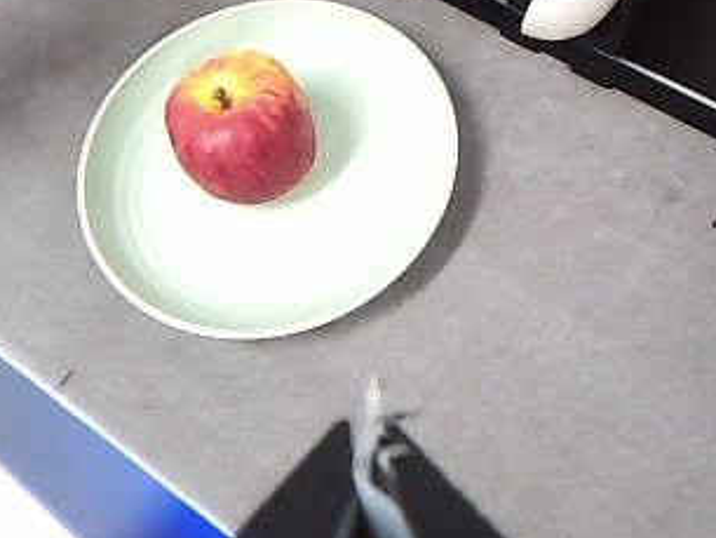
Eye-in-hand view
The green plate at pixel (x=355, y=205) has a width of twenty centimetres.
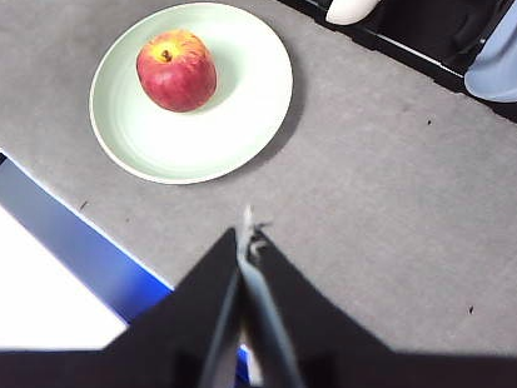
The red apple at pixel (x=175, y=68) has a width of seven centimetres.
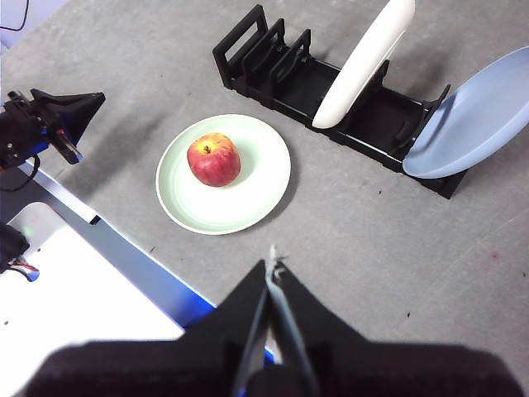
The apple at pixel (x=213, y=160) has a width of seven centimetres.
